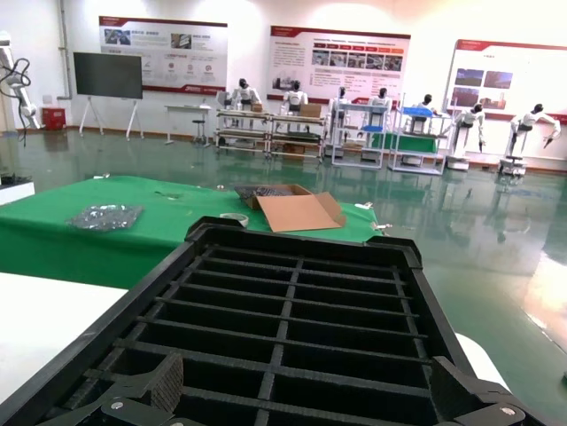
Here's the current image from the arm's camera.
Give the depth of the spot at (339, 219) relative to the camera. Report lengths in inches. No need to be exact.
41
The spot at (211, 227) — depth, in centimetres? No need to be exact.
54
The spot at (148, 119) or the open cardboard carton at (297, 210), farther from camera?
spot at (148, 119)
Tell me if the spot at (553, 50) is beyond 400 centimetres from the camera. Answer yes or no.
Yes
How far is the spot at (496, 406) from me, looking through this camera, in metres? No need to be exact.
0.10
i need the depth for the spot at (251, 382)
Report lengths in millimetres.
299
